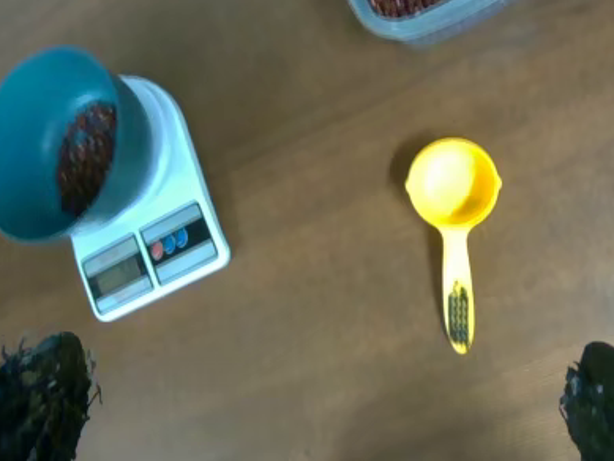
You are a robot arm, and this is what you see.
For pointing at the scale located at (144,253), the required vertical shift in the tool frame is down.
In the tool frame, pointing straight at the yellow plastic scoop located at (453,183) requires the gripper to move down.
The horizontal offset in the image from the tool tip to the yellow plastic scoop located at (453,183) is 9 cm right.
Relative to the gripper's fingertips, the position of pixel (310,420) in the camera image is lower.
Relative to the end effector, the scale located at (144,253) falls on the left.
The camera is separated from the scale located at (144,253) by 47 cm.
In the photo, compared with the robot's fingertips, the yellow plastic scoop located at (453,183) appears higher.
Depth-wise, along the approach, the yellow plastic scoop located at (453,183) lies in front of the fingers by 28 cm.
